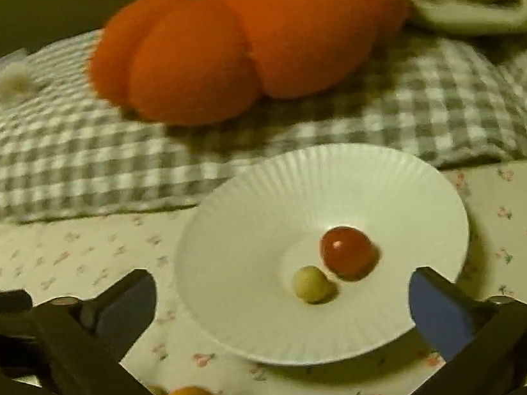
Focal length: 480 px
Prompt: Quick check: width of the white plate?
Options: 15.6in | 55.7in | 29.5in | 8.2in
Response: 8.2in

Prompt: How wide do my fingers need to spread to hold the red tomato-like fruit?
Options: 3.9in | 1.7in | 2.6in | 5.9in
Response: 1.7in

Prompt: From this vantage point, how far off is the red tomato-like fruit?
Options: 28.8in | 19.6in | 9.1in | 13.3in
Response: 13.3in

